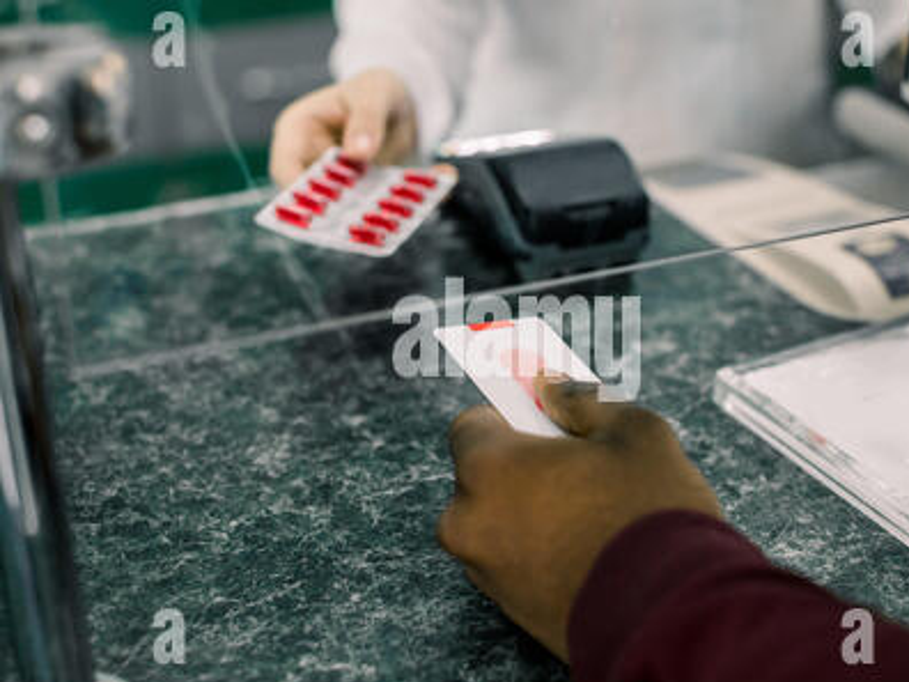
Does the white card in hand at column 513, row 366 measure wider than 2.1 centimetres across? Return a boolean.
True

